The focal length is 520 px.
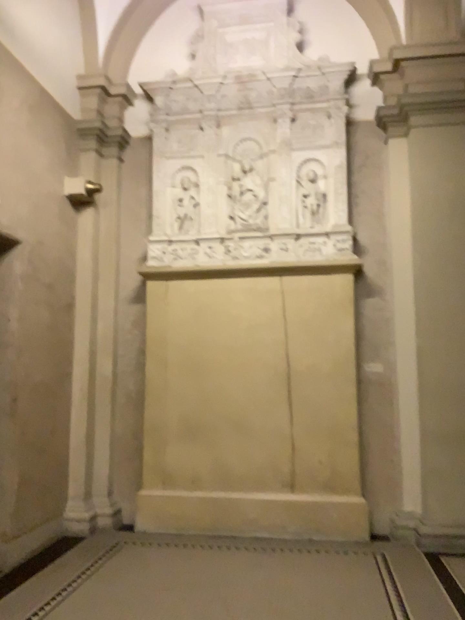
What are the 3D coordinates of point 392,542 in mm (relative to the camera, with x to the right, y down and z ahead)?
(1435, 2116, 4715)

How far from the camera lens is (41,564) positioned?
426 centimetres

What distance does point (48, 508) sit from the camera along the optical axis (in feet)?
15.7

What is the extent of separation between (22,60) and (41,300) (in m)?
2.09

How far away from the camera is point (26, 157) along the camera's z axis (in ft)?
15.1

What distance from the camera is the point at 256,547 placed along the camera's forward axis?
15.2ft

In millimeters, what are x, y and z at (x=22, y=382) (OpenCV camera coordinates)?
(-1805, 635, 4453)

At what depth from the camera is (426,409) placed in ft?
15.8

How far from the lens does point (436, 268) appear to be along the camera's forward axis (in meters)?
4.84

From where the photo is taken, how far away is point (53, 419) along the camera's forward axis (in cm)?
497

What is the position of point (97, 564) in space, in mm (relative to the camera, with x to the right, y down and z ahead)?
(-1105, 2071, 4223)

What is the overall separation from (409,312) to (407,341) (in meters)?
0.28

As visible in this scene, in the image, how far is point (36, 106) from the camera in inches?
189

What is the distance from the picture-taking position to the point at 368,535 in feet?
16.3
